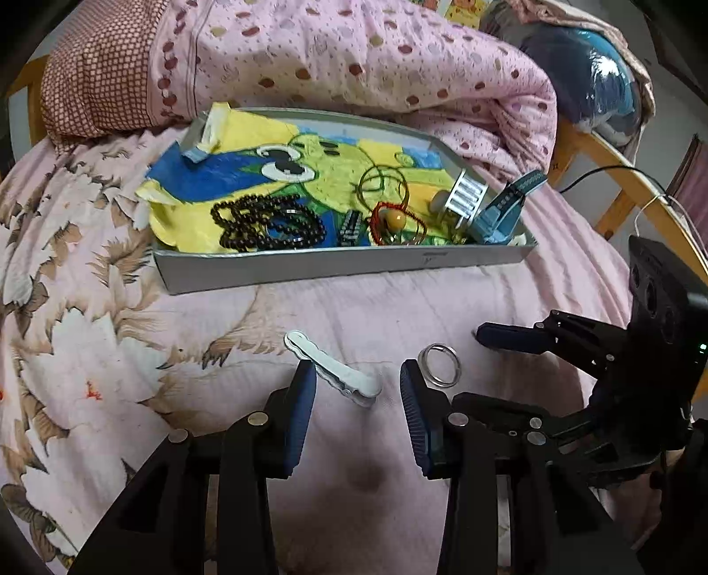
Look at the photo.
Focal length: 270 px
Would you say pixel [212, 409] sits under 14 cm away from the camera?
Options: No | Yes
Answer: Yes
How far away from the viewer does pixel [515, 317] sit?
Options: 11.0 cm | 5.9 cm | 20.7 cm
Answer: 20.7 cm
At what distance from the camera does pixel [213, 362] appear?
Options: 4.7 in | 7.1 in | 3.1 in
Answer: 4.7 in
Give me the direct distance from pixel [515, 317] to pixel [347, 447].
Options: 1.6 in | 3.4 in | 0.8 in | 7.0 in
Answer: 7.0 in
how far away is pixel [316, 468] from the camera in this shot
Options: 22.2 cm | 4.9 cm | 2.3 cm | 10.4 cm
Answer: 10.4 cm
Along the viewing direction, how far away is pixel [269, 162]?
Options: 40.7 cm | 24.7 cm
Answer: 24.7 cm
